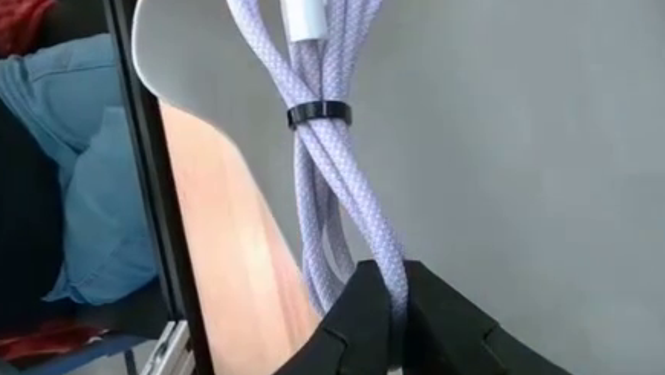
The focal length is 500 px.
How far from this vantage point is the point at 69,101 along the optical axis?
0.686 meters

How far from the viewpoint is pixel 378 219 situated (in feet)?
0.309

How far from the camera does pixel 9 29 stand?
88.5 cm

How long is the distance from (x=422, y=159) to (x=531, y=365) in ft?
0.437

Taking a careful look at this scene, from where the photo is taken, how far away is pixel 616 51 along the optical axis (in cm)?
15.0

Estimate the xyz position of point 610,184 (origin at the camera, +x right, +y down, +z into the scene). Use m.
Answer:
(0.086, -0.001, 0.152)

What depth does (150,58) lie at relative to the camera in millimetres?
163

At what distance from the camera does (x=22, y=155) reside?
65.3 centimetres

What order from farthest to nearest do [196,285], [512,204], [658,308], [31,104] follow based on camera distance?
[31,104]
[196,285]
[512,204]
[658,308]

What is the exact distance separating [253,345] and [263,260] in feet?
0.154

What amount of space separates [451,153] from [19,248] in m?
0.626

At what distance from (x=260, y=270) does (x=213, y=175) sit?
5.8 centimetres

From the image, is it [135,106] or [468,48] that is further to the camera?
[135,106]

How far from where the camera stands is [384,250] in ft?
0.304

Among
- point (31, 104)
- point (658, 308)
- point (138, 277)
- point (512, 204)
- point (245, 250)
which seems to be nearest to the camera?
point (658, 308)

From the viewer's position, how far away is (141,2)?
15.7 cm

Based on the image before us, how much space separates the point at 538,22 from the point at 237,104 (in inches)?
4.18

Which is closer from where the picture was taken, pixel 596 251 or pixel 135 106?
pixel 596 251

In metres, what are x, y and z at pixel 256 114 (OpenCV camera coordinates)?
(-0.028, -0.027, 0.185)

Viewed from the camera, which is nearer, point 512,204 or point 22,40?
point 512,204

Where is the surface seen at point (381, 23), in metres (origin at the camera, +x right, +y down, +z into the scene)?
(0.019, -0.065, 0.198)

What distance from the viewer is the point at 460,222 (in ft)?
0.600

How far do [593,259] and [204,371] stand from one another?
22.0 centimetres
